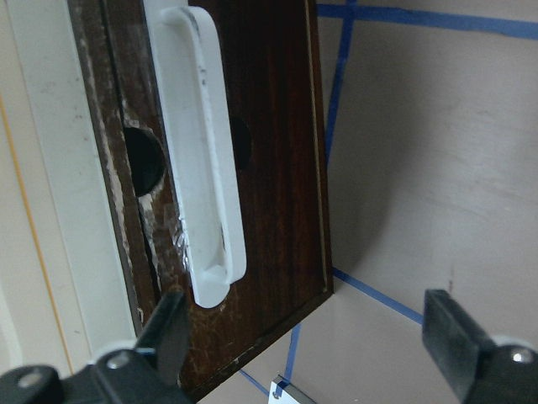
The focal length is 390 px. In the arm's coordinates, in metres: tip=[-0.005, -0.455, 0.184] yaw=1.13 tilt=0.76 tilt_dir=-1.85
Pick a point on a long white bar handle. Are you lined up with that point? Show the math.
Long white bar handle: at (183, 39)
Where the gripper would land if it went straight down: (472, 191)
Error right in the image ≈ -0.109 m
Error up in the image ≈ 0.104 m
Image right, in the arm's axes = (cos(yaw), sin(yaw)) = (cos(1.13), sin(1.13)) = (0.427, 0.904)
Image up, in the arm's axes = (-sin(yaw), cos(yaw)) = (-0.904, 0.427)
Move = error right * image right + error up * image up = -0.109 * (0.427, 0.904) + 0.104 * (-0.904, 0.427) = (-0.141, -0.054) m
New position = tip + move = (-0.005, -0.455) + (-0.141, -0.054) = (-0.146, -0.509) m
Distance to move = sqrt((-0.141)^2 + (-0.054)^2) = 0.151 m
Lined up (within 0.02 m)? 0.151 >= 0.02, so no
